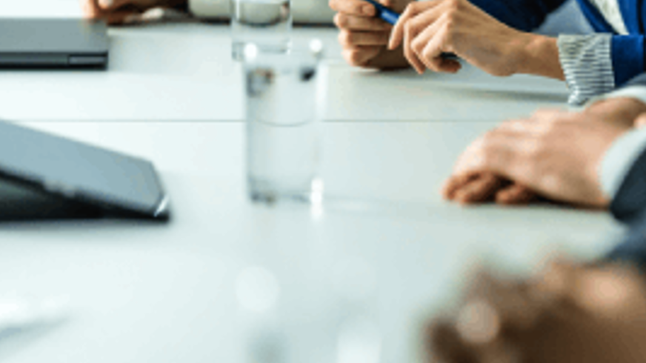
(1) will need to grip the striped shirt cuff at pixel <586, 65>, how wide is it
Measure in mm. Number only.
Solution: 71
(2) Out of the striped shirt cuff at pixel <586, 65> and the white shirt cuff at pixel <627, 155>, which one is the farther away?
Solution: striped shirt cuff
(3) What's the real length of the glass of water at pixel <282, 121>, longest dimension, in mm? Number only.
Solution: 114
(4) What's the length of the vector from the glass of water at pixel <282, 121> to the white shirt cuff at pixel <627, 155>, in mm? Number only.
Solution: 263
